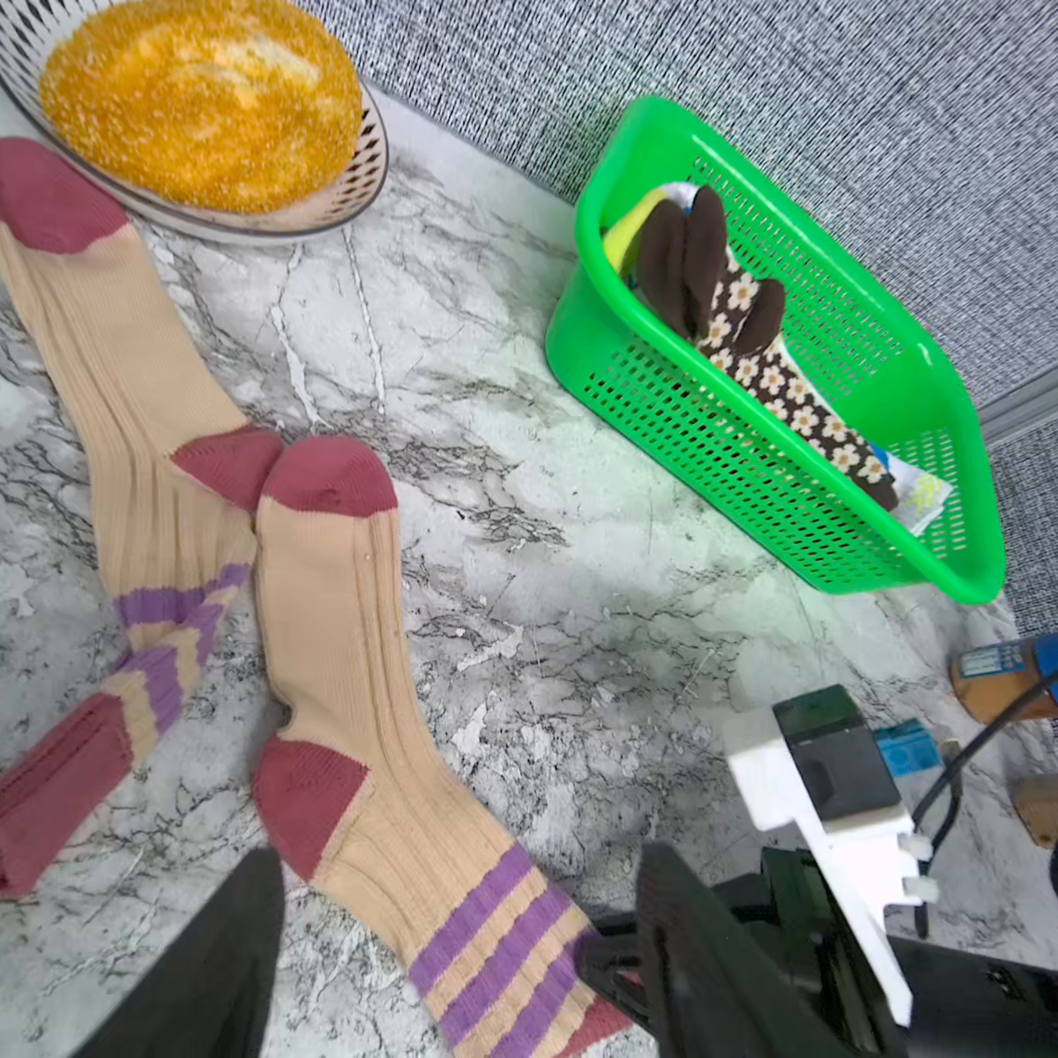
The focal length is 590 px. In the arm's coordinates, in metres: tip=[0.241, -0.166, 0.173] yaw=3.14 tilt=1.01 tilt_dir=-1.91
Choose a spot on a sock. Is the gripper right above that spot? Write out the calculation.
Sock: at (376, 824)
Where the gripper would land: (251, 860)
Error right in the image ≈ 0.046 m
Error up in the image ≈ 0.012 m
Image right, in the arm's axes = (cos(yaw), sin(yaw)) = (cos(3.14), sin(3.14)) = (-1.000, 0.002)
Image up, in the arm's axes = (-sin(yaw), cos(yaw)) = (-0.002, -1.000)
Move = error right · image right + error up · image up = 0.046 · (-1.000, 0.002) + 0.012 · (-0.002, -1.000) = (-0.046, -0.012) m
Target = tip + move = (0.241, -0.166) + (-0.046, -0.012) = (0.195, -0.178) m
Distance to move = √((-0.046)² + (-0.012)²) = 0.048 m
Lined up (within 0.02 m)? 0.048 ≥ 0.02, so no
